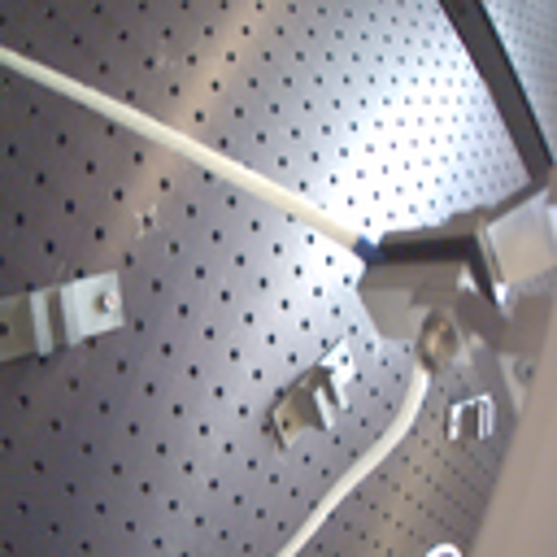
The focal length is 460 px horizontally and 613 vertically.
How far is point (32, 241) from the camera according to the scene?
0.264 m

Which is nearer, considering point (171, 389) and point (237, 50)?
point (171, 389)

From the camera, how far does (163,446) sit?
12.48 inches

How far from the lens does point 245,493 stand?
1.153ft

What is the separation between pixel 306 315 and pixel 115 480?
185 mm

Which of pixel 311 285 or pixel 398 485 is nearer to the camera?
pixel 311 285

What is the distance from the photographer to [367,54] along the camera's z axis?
43.4 cm

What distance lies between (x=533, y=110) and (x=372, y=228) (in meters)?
0.400

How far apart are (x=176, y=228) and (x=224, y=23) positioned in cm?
13.2

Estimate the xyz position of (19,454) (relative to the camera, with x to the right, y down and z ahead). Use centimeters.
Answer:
(-17.0, 8.4, 25.6)

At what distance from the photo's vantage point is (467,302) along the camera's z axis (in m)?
0.099

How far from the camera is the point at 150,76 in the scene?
1.014ft

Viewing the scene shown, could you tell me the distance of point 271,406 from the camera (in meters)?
0.366

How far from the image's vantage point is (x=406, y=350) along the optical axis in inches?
18.09

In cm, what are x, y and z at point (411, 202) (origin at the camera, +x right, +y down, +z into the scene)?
(13.5, -6.3, 46.6)

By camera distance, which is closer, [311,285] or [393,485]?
[311,285]

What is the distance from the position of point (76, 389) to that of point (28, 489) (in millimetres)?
62

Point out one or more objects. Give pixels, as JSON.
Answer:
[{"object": "cable", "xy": [197, 154]}]
